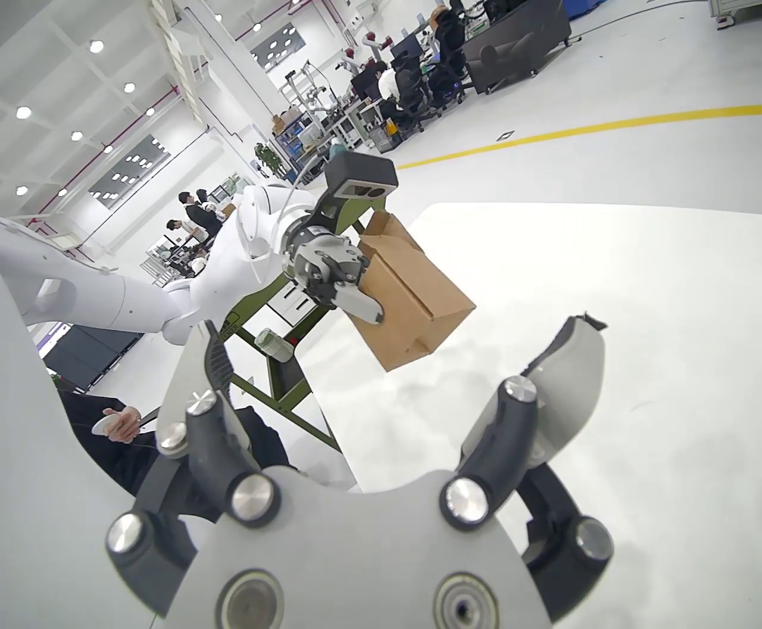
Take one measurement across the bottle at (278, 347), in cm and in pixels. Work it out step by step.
Physical size ~ 14.5 cm
Edges: (258, 334), (291, 357)
Size in the image = sqrt((291 - 258)**2 + (357 - 334)**2) = 40 px
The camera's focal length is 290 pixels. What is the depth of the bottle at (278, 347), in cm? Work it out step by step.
Distance = focal length * physical size / size in the image = 290 * 14.5 / 40 = 105.1 cm
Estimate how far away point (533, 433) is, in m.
0.07
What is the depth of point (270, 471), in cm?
6.3
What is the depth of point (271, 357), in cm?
108.6
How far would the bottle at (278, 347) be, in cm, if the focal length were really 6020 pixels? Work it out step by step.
Distance = focal length * physical size / size in the image = 6020 * 14.5 / 40 = 2182.2 cm
